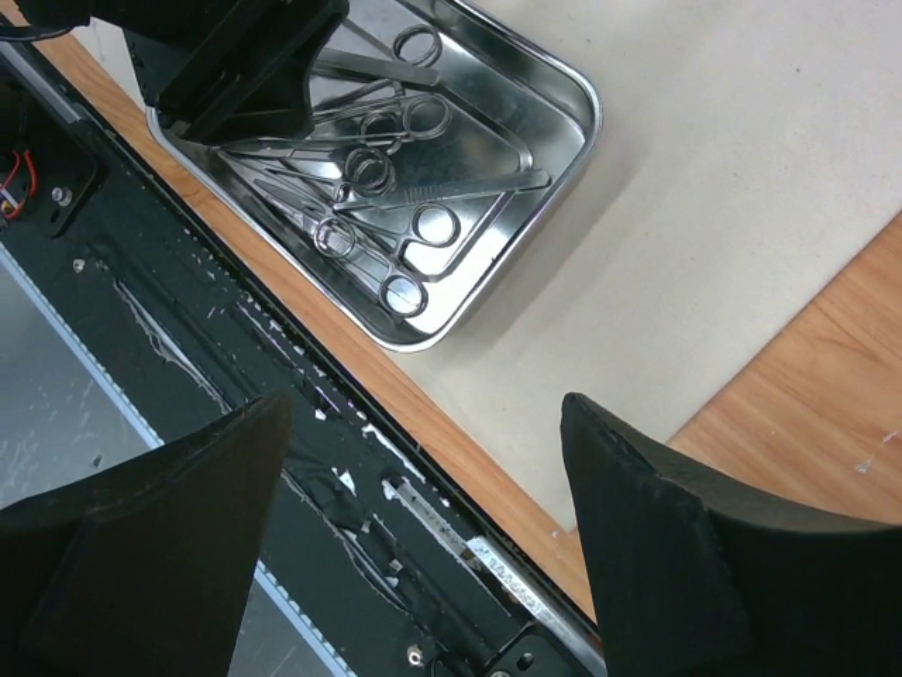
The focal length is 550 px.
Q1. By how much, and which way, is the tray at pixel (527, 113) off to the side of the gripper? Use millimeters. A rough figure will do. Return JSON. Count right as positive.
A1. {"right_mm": 50}

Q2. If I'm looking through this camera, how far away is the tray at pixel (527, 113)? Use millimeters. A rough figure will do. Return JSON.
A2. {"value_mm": 298}

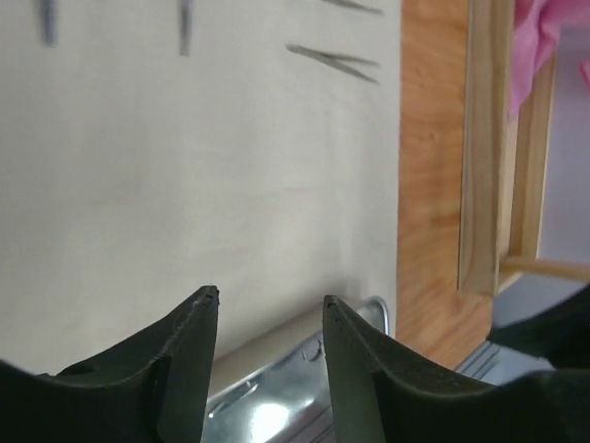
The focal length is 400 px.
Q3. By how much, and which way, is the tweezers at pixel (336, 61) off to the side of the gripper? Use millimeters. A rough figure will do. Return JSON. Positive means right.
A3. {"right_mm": 54}

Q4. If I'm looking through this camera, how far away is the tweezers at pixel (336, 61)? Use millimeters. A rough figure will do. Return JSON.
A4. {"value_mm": 359}

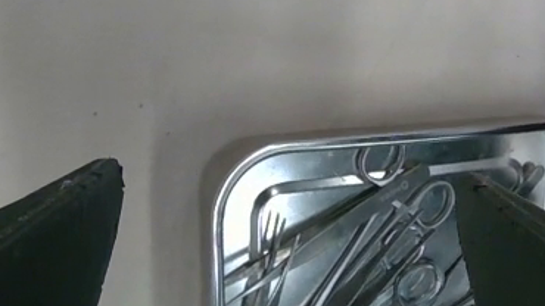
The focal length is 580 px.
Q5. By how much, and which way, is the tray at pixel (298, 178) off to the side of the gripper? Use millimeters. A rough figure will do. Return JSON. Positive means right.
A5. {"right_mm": 4}

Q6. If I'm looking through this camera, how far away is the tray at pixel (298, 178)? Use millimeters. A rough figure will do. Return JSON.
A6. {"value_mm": 283}

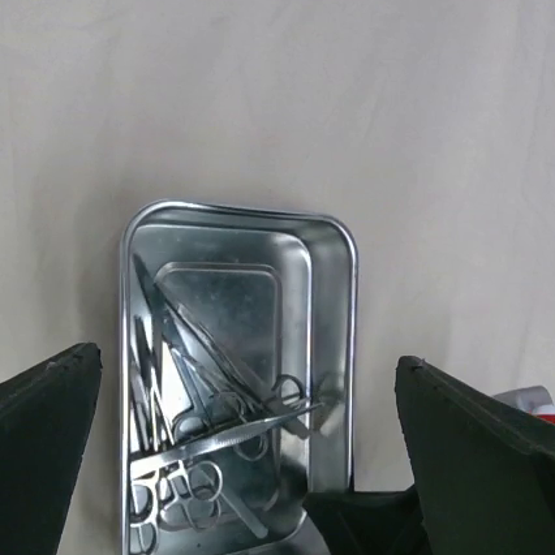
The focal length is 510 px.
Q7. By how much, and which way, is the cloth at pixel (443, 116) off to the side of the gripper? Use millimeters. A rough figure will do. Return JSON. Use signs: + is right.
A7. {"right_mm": 159}

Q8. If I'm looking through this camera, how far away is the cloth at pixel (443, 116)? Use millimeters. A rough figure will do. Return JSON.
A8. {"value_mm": 428}

